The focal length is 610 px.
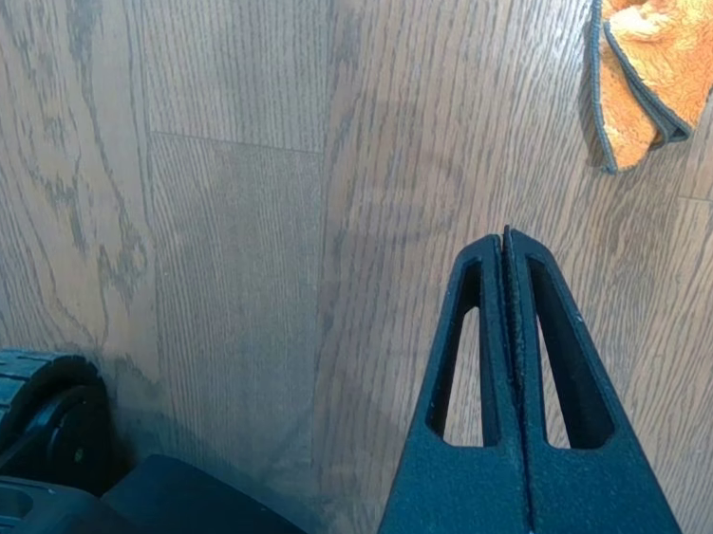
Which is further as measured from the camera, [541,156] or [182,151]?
[182,151]

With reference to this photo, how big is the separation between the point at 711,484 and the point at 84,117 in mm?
569

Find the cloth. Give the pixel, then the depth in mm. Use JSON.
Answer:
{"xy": [669, 38], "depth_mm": 315}

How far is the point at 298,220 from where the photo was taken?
460mm

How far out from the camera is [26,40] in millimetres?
453

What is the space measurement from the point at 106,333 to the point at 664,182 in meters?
0.45

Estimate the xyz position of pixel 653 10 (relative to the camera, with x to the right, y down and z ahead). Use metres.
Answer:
(0.165, -0.144, 0.322)

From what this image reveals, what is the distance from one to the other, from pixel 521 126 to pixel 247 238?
21.6 centimetres

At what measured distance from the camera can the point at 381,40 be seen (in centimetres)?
40.4

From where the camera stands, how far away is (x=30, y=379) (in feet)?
1.50

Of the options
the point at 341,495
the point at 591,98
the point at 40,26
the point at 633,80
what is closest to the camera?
the point at 633,80

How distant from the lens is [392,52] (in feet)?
1.33

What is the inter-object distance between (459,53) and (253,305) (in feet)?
0.80

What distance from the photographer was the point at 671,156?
392 mm

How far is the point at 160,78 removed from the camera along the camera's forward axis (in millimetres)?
443

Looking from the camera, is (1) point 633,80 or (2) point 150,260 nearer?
(1) point 633,80

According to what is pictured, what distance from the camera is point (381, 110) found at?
1.378 ft

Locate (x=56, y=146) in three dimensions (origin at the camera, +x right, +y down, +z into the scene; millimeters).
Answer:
(-213, -87, 477)
